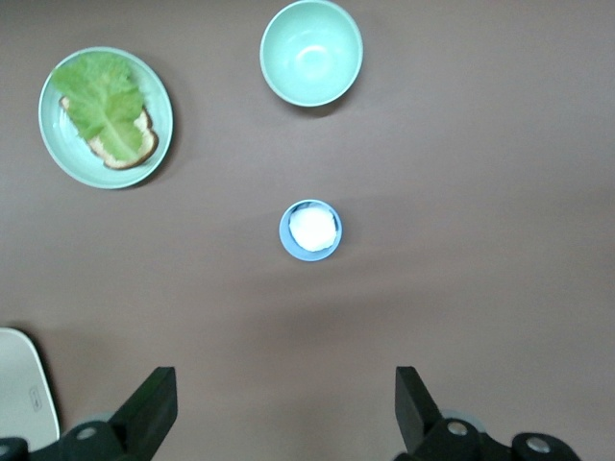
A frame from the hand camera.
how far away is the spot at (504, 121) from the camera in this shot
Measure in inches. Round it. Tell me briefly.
The distance from the camera to the spot at (504, 121) is 21 inches.
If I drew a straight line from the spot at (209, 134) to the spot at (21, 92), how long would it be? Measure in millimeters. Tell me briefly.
The distance separating the spot at (209, 134) and the spot at (21, 92) is roughly 296 millimeters.
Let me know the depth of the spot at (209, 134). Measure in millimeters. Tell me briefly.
From the lens, the spot at (209, 134) is about 562 millimeters away.
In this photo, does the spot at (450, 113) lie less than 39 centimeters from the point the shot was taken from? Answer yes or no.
No
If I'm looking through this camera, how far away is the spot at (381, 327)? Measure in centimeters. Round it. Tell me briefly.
The camera is separated from the spot at (381, 327) by 59 centimeters.
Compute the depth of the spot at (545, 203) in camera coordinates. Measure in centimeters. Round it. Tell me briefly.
The camera is separated from the spot at (545, 203) by 56 centimeters.
